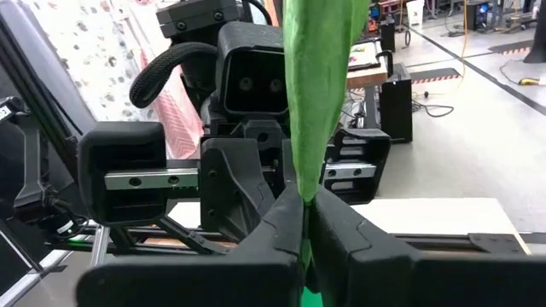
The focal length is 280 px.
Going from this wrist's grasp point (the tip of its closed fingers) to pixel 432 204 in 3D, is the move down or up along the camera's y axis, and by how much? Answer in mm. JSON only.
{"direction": "down", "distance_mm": 85}

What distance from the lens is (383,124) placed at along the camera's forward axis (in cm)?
233.1

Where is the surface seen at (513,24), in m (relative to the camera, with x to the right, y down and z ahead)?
(3.944, -2.096, 4.475)

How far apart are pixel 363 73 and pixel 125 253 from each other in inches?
57.36

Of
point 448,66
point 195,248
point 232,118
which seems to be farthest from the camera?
point 448,66

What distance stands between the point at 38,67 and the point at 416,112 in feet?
10.925

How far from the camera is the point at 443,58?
416.4 centimetres

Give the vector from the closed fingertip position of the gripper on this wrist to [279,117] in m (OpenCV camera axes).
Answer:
(-0.006, -0.042, 0.075)

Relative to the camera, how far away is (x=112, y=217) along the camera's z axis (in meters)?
0.154

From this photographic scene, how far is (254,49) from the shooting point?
6.09 inches

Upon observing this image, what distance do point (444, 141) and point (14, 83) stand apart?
2.594 m

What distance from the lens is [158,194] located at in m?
0.161

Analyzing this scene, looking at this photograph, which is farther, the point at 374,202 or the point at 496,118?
the point at 496,118

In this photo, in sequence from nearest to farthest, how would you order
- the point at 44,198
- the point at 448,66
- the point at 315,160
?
the point at 315,160
the point at 44,198
the point at 448,66

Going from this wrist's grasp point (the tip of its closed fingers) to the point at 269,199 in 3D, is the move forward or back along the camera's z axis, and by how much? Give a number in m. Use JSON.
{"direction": "forward", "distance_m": 0.029}

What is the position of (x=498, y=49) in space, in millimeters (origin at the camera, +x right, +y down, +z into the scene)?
(3250, -1471, 3917)

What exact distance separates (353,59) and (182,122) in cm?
206.6

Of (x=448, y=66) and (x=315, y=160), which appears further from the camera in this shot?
(x=448, y=66)

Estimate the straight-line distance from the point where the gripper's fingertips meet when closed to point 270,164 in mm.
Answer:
71

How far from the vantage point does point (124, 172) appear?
0.147m

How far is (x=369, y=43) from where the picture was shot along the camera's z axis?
2212 mm

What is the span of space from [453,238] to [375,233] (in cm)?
49.4

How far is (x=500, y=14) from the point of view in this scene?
14.965ft

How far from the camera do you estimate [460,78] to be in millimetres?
3322

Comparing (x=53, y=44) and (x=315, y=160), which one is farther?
(x=53, y=44)

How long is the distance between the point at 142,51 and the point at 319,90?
3.220 metres

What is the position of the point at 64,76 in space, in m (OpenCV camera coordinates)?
(-1.662, -0.609, 2.184)
